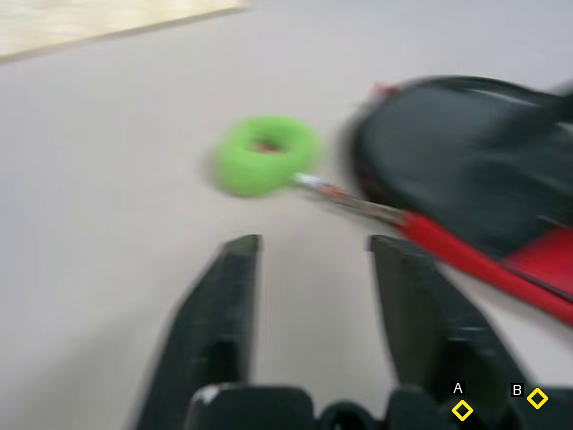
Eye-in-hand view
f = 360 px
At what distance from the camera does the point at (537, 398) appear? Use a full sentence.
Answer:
Along the camera's viewing axis, the point at (537, 398) is 5.8 cm out.
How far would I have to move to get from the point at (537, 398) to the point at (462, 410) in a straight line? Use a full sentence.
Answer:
The direct distance between the point at (537, 398) and the point at (462, 410) works out to 1.2 cm.
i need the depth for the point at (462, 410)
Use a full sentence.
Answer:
The camera is separated from the point at (462, 410) by 6.4 cm.
